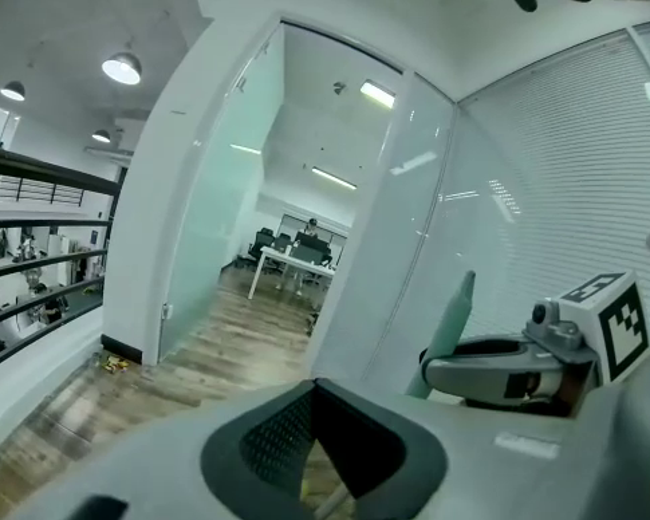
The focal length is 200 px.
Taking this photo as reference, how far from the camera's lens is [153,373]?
0.825m

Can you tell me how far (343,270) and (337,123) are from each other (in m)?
3.590

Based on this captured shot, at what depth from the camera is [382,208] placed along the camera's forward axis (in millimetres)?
1138

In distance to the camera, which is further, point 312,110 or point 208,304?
point 312,110

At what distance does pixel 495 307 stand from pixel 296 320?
2.381 meters

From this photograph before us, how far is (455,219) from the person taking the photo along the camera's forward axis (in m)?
1.040

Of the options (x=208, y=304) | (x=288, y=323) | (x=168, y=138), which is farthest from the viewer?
(x=288, y=323)

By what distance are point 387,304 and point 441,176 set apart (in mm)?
915

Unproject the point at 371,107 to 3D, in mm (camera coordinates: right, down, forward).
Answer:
(773, -2449, 2872)

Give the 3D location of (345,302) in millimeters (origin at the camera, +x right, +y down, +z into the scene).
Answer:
(118, 242, 1146)

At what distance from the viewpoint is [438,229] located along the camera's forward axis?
3.714 feet

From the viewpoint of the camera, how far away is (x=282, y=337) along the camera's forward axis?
2027 millimetres

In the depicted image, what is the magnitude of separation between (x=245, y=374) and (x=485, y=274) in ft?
5.002

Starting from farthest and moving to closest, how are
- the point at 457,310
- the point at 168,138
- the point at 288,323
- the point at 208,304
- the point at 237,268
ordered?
the point at 237,268 > the point at 288,323 > the point at 208,304 > the point at 168,138 > the point at 457,310

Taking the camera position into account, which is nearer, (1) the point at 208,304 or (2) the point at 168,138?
(2) the point at 168,138

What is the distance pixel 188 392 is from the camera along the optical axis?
0.836 m

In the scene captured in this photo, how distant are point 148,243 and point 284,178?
4.377 meters

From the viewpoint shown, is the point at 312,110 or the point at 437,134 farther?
the point at 312,110

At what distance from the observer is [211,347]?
1.345m

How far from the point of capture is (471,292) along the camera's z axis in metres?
0.142

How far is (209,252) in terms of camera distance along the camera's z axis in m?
1.432

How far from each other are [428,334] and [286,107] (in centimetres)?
428.5

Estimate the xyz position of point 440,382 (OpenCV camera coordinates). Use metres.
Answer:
(0.087, 0.088, 0.124)
